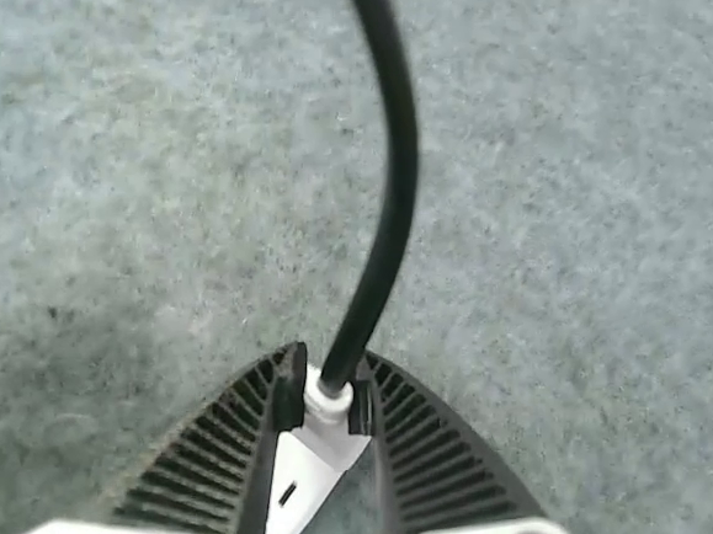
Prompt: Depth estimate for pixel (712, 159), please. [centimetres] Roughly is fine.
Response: 26 cm

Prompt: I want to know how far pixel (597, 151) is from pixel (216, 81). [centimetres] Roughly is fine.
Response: 17 cm

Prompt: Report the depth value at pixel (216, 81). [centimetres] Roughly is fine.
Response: 23 cm

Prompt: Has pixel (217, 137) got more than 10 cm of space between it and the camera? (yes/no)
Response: yes

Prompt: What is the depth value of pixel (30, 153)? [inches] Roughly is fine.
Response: 8 in

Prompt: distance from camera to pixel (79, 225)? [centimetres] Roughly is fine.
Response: 19 cm

